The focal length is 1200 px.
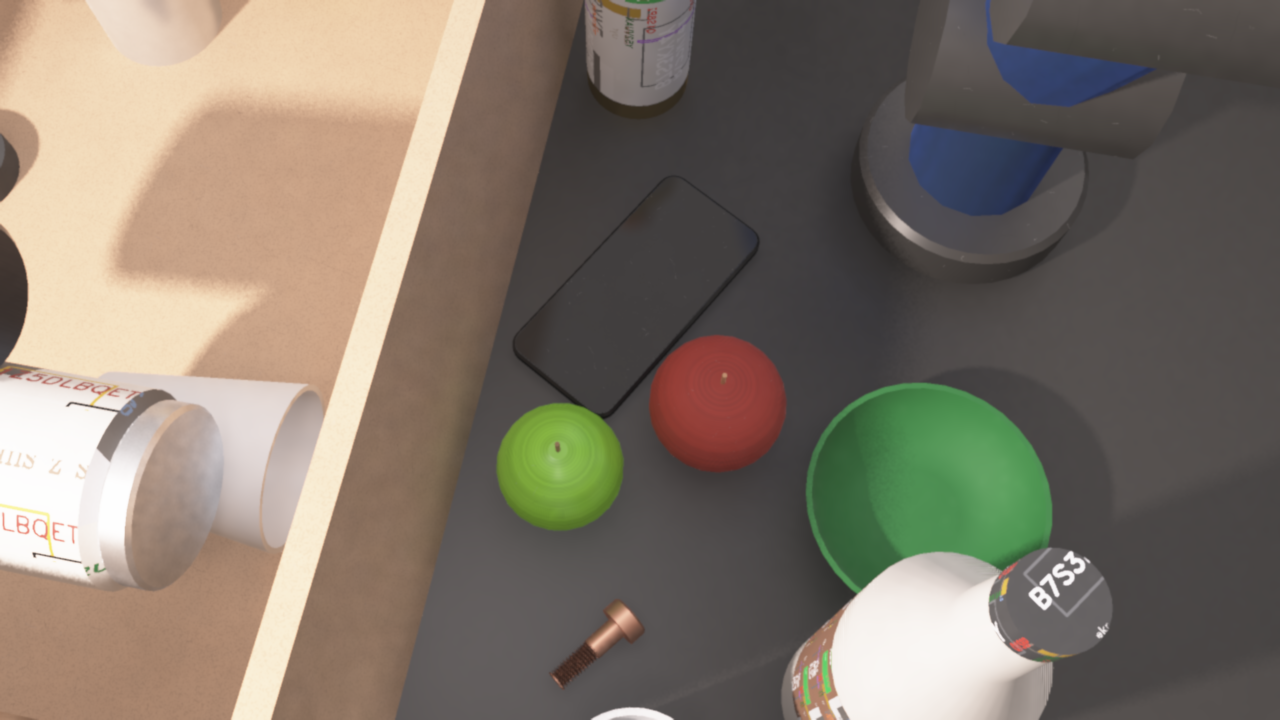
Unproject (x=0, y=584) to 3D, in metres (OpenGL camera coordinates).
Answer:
(-0.333, -0.117, -0.626)

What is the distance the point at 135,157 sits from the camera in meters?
0.718

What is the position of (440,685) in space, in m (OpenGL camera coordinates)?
(-0.102, -0.167, -0.616)

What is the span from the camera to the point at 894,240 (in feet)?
2.271

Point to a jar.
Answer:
(103,480)

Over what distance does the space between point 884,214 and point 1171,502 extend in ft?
0.733

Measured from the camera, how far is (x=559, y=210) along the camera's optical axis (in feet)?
2.348

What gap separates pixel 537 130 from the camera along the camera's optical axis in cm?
69.3

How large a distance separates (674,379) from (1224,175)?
1.249 ft

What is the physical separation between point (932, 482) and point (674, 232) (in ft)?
0.670

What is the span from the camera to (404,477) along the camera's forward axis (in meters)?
0.526

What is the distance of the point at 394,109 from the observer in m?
0.735

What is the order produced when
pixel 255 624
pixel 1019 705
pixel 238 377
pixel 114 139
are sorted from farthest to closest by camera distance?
pixel 114 139 > pixel 238 377 > pixel 255 624 > pixel 1019 705

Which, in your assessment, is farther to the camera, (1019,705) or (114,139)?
(114,139)

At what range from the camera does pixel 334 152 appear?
72.3cm

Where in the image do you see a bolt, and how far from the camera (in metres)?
[601, 641], 0.609 metres

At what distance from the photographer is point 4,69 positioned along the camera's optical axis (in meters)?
0.738

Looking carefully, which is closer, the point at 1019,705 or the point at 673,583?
the point at 1019,705

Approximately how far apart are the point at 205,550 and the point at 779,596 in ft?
1.000
